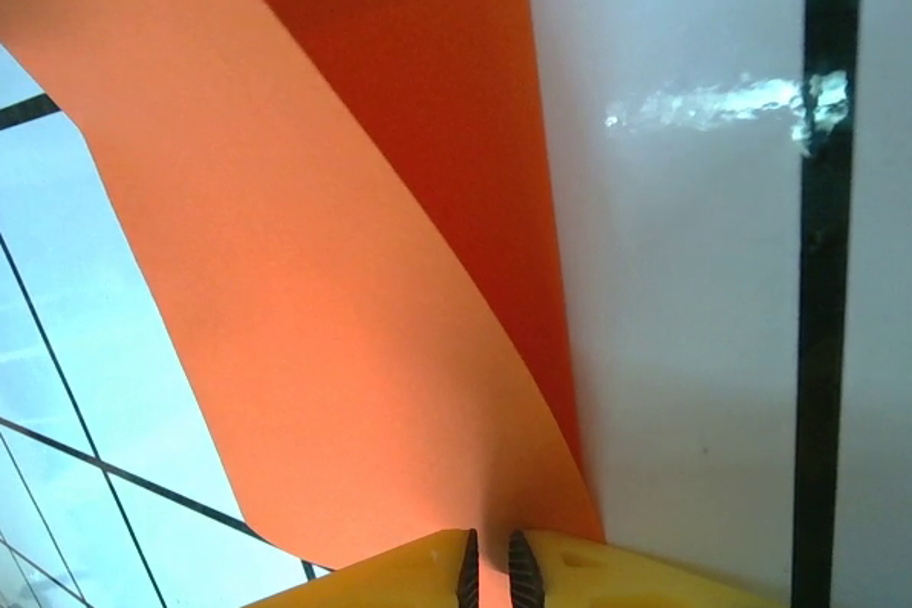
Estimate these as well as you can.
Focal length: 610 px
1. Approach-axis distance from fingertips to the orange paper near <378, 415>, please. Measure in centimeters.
1.3 centimetres
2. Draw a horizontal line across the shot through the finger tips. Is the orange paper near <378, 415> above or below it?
above
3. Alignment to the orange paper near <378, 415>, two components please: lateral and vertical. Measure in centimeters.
2.0 centimetres to the left, 1.7 centimetres up
